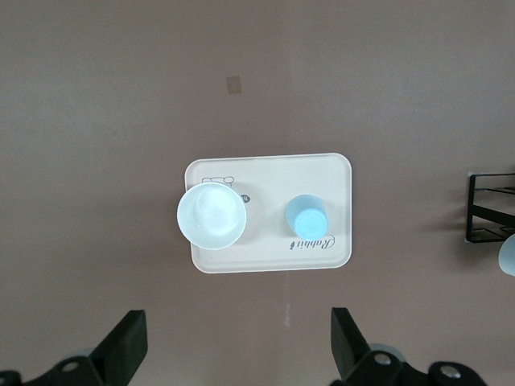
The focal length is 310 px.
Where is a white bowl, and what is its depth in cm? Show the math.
Location: (210, 216)
Opposite edges: (177, 215), (246, 215)
Span in the image = 246 − 177 = 69 px
Physical span ≈ 12.0 cm
Distance from the camera = focal length × physical span / span in the image = 310 × 12.0 / 69 = 53.9 cm
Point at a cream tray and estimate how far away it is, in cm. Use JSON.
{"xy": [322, 166], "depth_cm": 57.3}
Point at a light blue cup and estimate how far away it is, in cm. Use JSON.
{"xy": [306, 218], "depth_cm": 50.3}
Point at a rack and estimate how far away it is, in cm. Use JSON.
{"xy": [490, 211], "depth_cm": 52.4}
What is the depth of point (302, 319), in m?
0.62
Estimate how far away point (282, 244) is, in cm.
59.9
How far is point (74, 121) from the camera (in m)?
0.57
